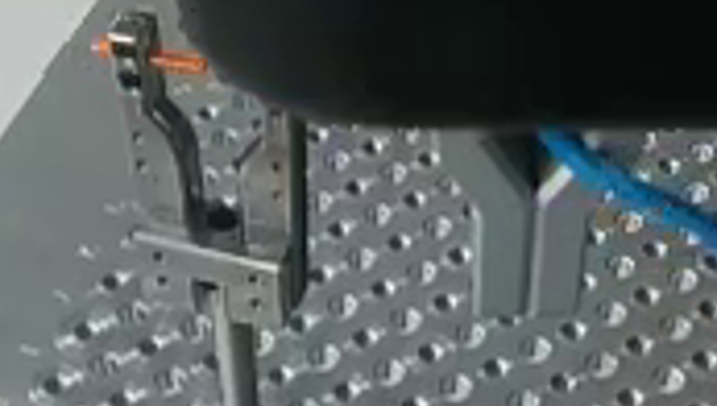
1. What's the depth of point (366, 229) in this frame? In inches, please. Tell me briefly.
Measured from the camera, point (366, 229) is 16.1 in away.
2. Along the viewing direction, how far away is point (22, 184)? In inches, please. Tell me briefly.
The camera is separated from point (22, 184) by 16.6 in.
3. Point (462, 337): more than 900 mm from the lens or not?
No.
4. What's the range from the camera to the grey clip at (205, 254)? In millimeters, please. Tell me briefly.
Measured from the camera, the grey clip at (205, 254) is 239 mm away.
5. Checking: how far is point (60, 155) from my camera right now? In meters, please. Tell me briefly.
Point (60, 155) has a depth from the camera of 0.430 m.
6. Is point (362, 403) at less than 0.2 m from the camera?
No.
